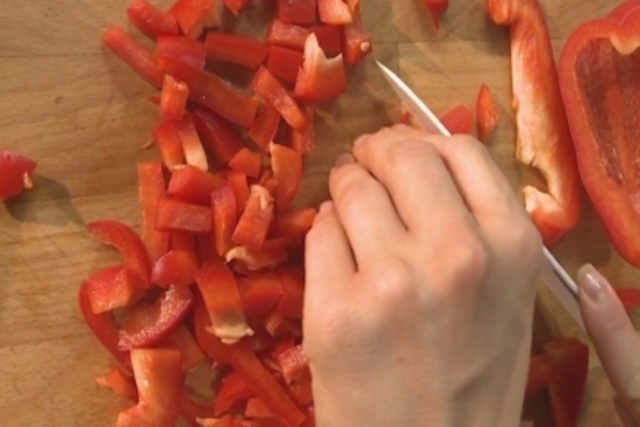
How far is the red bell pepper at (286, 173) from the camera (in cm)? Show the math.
Endpoints: (275, 143), (282, 210)
Physical size ≈ 2.2 cm
Apparent size = √((282 − 275)² + (210 − 143)²) = 67 px
Focal length ≈ 1780 px
Depth = focal length × physical size ÷ apparent size = 1780 × 2.2 ÷ 67 = 58.4 cm
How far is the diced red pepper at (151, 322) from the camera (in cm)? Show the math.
Endpoints: (118, 339), (193, 299)
Physical size ≈ 2.8 cm
Apparent size = √((193 − 118)² + (339 − 299)²) = 85 px
Depth = focal length × physical size ÷ apparent size = 1780 × 2.8 ÷ 85 = 58.6 cm
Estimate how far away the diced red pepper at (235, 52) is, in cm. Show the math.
Endpoints: (204, 40), (265, 56)
Physical size ≈ 2.1 cm
Apparent size = √((265 − 204)² + (56 − 40)²) = 63 px
Depth = focal length × physical size ÷ apparent size = 1780 × 2.1 ÷ 63 = 59.3 cm
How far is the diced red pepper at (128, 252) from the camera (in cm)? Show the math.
Endpoints: (87, 224), (150, 285)
Physical size ≈ 2.8 cm
Apparent size = √((150 − 87)² + (285 − 224)²) = 88 px
Depth = focal length × physical size ÷ apparent size = 1780 × 2.8 ÷ 88 = 56.6 cm
